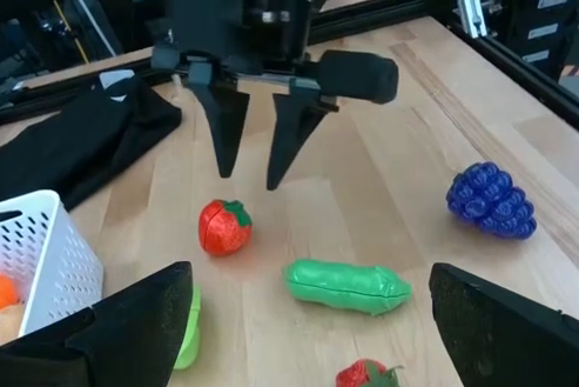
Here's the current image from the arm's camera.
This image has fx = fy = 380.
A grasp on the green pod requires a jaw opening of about 29 millimeters.
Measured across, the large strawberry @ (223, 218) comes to 42 millimeters.
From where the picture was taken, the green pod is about 253 millimeters away.
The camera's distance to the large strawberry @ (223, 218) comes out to 307 millimeters.
